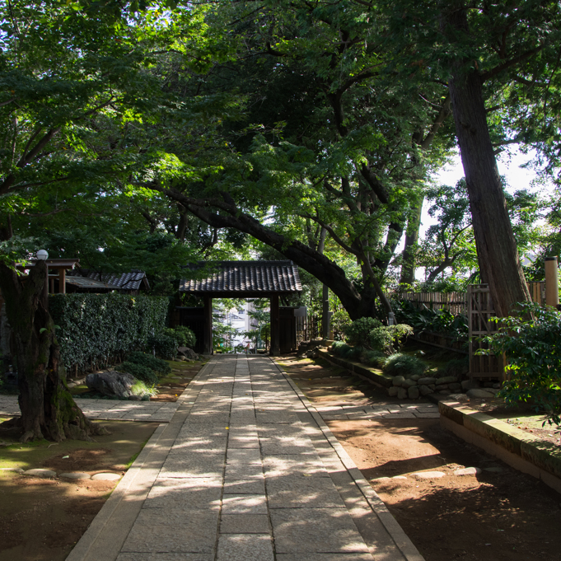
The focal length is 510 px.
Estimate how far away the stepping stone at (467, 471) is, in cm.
518.8
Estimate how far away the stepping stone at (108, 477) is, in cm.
495.7
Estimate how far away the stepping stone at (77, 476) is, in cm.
491.6
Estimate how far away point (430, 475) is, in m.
5.180
